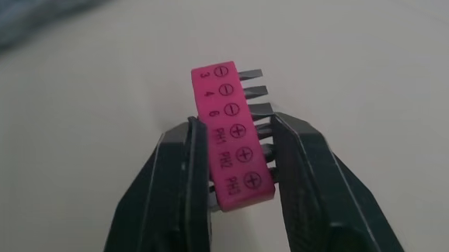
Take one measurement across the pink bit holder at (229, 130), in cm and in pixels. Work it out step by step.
Actual size ≈ 4.7 cm
Edges: (212, 64), (249, 205)
Apparent size = √((249 − 212)² + (205 − 64)²) = 146 px
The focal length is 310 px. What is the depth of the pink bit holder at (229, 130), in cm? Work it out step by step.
Depth = focal length × actual size / apparent size = 310 × 4.7 / 146 = 10.0 cm
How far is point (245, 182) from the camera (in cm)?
8.6
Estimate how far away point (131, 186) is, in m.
0.066
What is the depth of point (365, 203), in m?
0.060
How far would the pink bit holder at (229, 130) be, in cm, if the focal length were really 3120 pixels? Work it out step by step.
Depth = focal length × actual size / apparent size = 3120 × 4.7 / 146 = 100.4 cm
